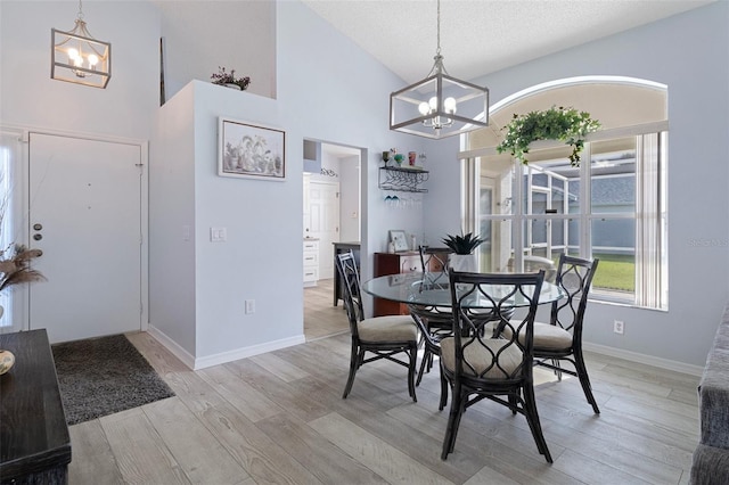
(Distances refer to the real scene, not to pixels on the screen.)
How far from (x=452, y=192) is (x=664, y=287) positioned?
2277 mm

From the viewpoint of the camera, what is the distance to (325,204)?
27.0 feet

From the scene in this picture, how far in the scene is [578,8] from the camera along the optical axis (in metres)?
3.12

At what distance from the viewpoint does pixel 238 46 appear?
4.40 m

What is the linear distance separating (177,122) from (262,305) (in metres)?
1.84

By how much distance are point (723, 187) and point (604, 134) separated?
3.26 ft

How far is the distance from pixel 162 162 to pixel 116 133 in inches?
26.7

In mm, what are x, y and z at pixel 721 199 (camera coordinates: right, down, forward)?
(2714, -325, 2887)

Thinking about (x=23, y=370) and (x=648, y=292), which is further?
(x=648, y=292)

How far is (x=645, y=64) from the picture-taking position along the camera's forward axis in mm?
3236

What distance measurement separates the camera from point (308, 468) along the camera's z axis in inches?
73.0

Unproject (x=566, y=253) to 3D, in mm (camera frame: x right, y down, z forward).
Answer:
(2091, 112, 3928)

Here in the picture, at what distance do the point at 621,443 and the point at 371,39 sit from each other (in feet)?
13.4

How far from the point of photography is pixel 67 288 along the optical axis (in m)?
3.80

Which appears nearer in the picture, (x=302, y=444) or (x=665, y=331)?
(x=302, y=444)

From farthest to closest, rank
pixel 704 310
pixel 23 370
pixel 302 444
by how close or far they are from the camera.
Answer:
pixel 704 310
pixel 302 444
pixel 23 370

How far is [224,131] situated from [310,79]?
1.12 metres

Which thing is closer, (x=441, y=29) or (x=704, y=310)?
(x=704, y=310)

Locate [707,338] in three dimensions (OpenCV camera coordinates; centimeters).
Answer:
(269, 75, 297)

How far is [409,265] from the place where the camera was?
4508 millimetres

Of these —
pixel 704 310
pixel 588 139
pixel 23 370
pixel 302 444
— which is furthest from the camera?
pixel 588 139

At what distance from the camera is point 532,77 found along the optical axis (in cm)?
394

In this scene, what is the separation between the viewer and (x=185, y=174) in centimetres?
328
